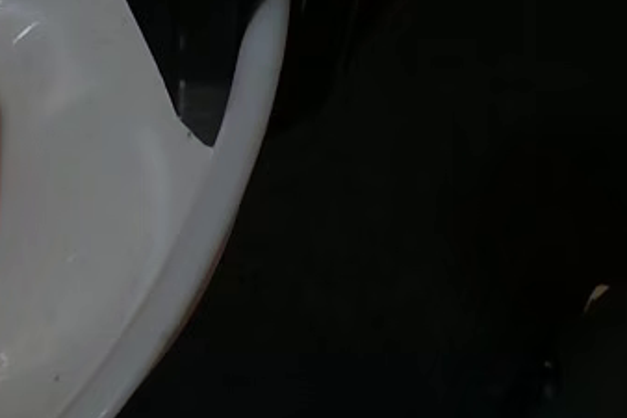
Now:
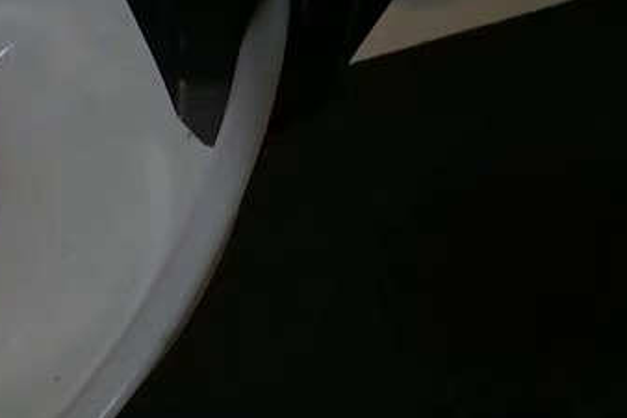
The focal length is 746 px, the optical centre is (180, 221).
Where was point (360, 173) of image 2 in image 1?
[427, 58]
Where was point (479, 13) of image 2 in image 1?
out of view
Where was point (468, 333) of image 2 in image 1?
[528, 207]
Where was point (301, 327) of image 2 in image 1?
[366, 202]
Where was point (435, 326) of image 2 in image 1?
[495, 200]
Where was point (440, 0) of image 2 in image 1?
out of view
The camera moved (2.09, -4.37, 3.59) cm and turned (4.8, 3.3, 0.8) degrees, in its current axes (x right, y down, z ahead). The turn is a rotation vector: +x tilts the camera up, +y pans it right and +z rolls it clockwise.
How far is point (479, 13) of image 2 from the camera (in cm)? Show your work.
Same point in image 1: out of view, so can't triangulate
Depth ≈ 56.5 cm
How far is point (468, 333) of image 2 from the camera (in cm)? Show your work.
Same point in image 1: (528, 207)
Lens distortion: small
Without the rotation = (528, 207) rotated by (-4.8, -3.3, -0.8) degrees = (478, 265)
Shift in y = 265 - 333 = -68 px
Pixels from centre = 265 - 221 = 44 px
Depth = (focal length · move down - pixels from centre · move ahead) / shift = (746 · (-4.37) - 44 · 3.59) / (-68) = (-3260.02 - 157.96) / (-68) = -3417.98 / (-68) = 50.3 cm
